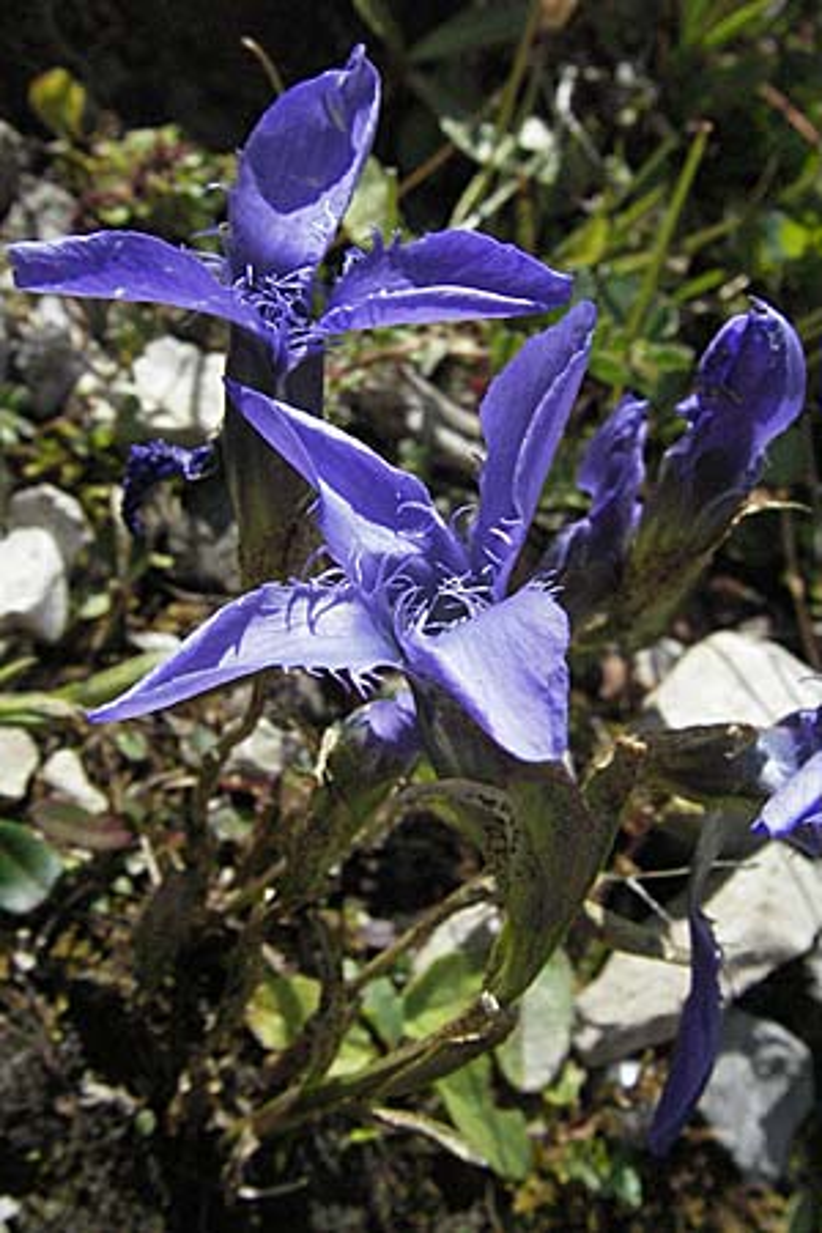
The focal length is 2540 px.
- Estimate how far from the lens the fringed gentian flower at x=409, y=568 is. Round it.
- 0.19 meters
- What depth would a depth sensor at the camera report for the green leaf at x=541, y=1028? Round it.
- 0.25 meters
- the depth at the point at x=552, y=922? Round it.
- 0.20 meters
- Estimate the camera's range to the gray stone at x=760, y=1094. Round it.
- 0.27 meters
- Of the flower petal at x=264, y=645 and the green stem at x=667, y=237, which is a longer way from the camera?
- The green stem
